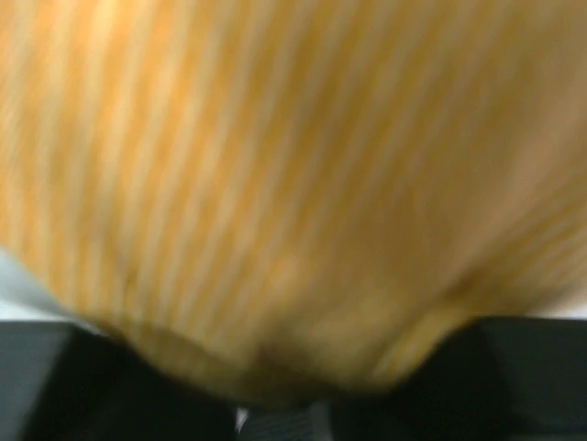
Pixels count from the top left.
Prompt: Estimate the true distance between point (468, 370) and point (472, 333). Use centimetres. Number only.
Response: 0.4

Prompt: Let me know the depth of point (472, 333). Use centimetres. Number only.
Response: 3.4

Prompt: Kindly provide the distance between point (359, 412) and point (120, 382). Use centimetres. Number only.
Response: 4.0

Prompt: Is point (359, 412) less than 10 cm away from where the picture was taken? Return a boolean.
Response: true

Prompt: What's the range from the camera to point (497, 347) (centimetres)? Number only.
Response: 3.3

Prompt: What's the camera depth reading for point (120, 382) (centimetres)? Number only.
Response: 3.1

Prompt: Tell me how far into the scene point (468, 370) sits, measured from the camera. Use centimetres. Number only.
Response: 3.2

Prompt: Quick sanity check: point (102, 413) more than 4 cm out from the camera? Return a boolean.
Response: false

